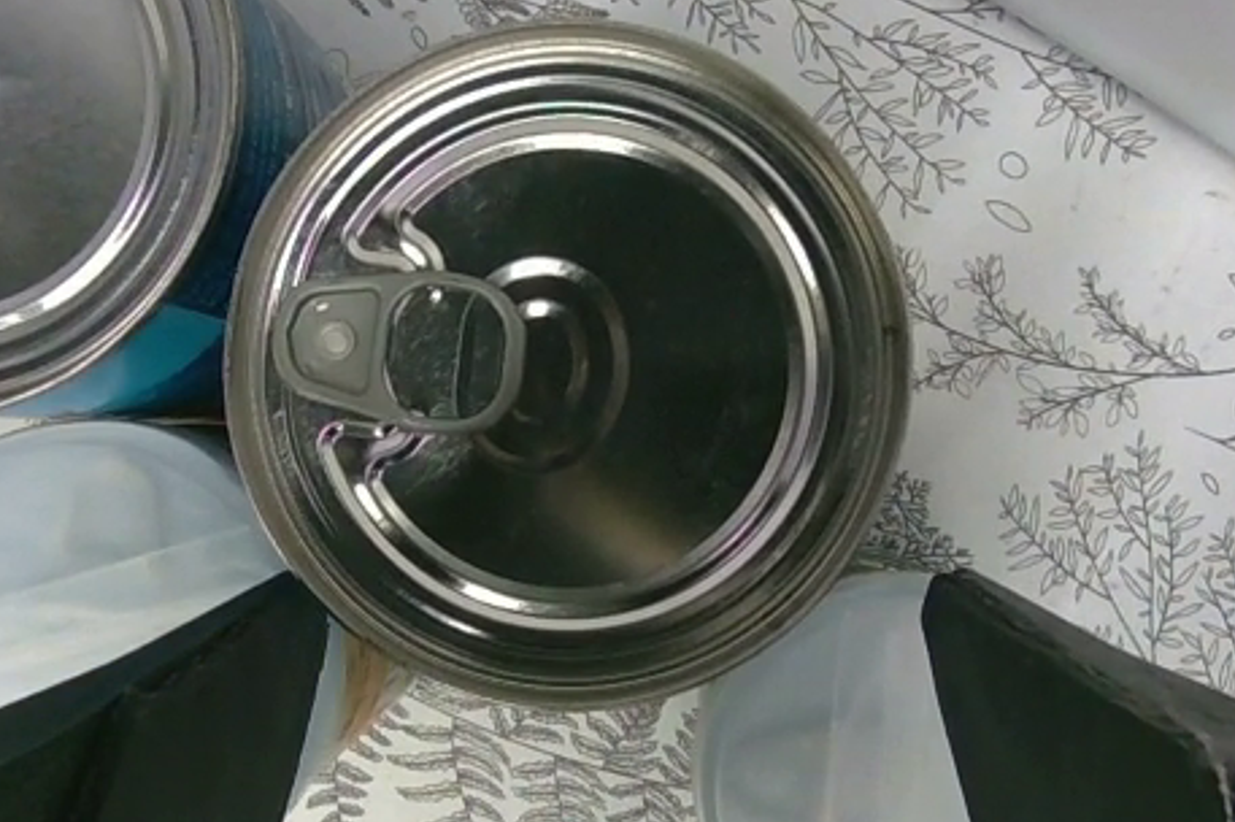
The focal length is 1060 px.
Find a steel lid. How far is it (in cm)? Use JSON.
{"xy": [671, 482], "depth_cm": 13.4}
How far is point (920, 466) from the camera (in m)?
0.240
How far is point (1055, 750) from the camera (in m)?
0.106
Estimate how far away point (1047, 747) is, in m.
0.108
